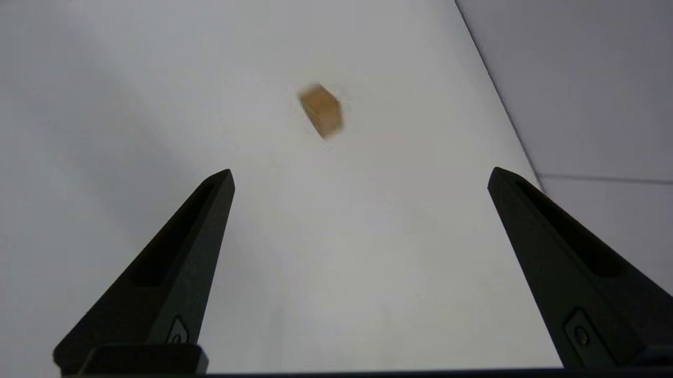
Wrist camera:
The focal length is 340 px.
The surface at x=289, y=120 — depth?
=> 0.317 metres
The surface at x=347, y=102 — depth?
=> 0.336 metres
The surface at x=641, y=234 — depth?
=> 0.366 metres
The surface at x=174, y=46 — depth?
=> 0.278 metres
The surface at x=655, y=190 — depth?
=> 0.324 metres
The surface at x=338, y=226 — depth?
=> 0.344 metres
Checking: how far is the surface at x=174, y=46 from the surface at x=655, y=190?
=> 0.459 metres
